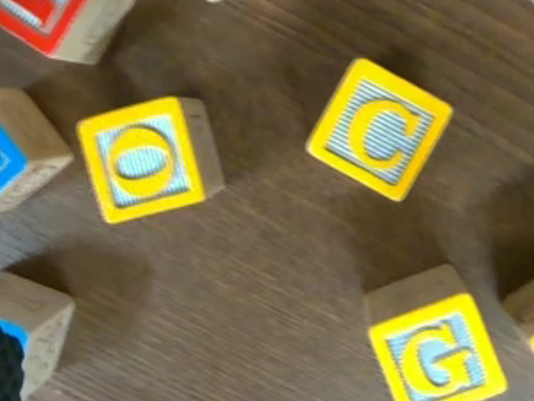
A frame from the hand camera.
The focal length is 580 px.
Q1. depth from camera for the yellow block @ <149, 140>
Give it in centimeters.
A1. Roughly 16 cm from the viewpoint.

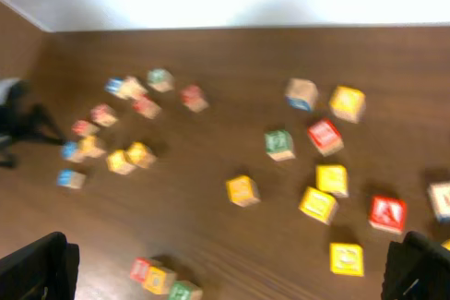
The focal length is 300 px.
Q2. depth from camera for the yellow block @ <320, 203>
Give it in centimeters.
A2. Roughly 35 cm from the viewpoint.

